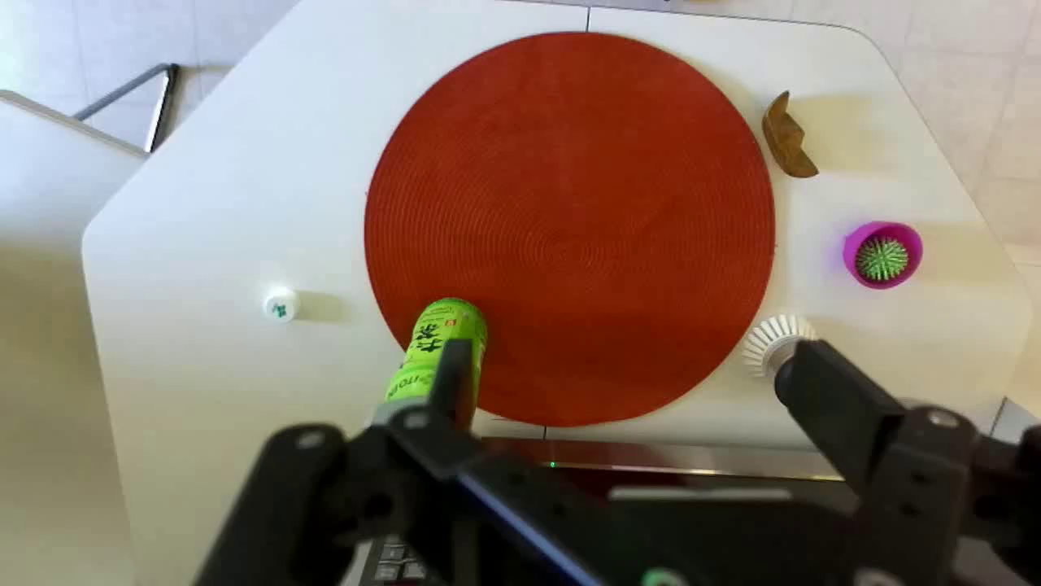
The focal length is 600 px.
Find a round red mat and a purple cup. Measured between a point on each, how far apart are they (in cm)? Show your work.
Round red mat: at (568, 233), depth ≈ 54.6 cm
Purple cup: at (916, 249), depth ≈ 52.0 cm
Offset in the image plane ≈ 30.1 cm
Depth offset = 54.6 − 52.0 = 2.6 cm
Total distance = √(offset in the image plane² + depth offset²) = √(30.1² + 2.6²) = 30.2 cm
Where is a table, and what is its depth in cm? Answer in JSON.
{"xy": [202, 220], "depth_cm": 54.9}
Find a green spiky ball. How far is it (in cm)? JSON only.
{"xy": [882, 260], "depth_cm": 52.6}
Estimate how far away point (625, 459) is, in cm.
57.1
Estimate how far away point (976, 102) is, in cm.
119.3
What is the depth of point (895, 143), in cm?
51.9
